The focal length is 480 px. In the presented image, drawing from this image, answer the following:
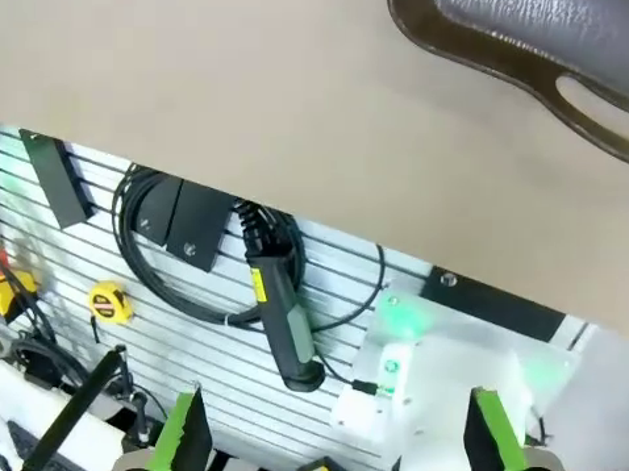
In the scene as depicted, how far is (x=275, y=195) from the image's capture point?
327 mm

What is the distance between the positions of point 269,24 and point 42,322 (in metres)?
0.637

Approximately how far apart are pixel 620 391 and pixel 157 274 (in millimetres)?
1515

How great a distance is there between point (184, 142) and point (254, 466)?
0.604 m

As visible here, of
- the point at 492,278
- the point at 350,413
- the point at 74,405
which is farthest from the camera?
the point at 350,413

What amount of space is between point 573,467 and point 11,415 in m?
1.880

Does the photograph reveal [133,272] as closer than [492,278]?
No

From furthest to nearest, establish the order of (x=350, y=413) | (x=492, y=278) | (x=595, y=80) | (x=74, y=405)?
(x=350, y=413), (x=74, y=405), (x=492, y=278), (x=595, y=80)

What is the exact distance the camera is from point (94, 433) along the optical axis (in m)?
0.724

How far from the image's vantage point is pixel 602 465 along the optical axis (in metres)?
1.482

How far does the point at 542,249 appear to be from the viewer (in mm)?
288

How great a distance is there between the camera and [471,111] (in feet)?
0.865

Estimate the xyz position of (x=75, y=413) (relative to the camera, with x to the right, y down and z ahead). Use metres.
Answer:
(-0.271, 0.195, 0.465)

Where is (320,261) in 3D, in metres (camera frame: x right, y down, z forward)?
(0.006, 0.028, 0.517)

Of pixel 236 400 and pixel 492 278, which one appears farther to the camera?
pixel 236 400

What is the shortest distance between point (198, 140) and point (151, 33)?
0.083 m

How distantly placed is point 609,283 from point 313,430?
483 mm

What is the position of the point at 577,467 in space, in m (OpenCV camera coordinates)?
(1.032, 0.899, 1.519)

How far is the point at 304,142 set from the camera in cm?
30.3

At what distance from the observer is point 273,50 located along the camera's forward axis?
0.920ft

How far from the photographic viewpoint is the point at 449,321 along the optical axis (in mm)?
494

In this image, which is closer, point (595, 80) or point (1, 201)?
point (595, 80)

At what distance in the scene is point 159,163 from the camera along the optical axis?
34.0 centimetres
